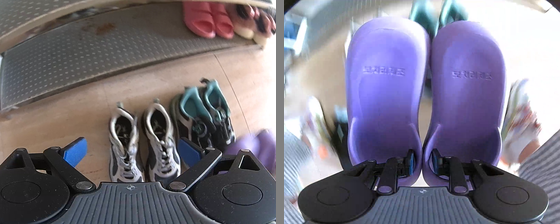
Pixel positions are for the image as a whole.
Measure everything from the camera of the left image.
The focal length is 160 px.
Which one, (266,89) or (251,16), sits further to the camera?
(266,89)

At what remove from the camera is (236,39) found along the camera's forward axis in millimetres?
515

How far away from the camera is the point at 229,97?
502 mm

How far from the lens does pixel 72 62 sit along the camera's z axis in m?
0.46

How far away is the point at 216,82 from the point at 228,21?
0.32 meters

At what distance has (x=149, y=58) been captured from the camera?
0.47 metres

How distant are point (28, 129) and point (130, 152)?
366mm

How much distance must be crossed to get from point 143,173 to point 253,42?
699 mm

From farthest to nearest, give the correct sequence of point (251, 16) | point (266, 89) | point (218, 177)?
point (266, 89)
point (251, 16)
point (218, 177)

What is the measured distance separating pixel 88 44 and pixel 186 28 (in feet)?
1.18

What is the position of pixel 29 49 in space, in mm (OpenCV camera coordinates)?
(-413, -231, 466)

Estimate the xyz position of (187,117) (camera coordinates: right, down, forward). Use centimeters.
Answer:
(12.9, 1.5, 39.9)

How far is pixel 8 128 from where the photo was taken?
0.44 meters

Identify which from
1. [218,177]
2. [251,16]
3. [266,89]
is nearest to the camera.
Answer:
[218,177]

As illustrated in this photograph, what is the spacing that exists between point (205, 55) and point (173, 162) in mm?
415

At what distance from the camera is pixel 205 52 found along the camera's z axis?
49.7cm

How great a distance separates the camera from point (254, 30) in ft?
1.54

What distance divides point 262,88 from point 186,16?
440 millimetres

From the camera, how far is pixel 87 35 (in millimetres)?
485

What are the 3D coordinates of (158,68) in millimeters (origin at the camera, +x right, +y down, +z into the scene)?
(69, -145, 519)

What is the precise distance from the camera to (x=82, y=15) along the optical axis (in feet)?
1.64

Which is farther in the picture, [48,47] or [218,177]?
[48,47]
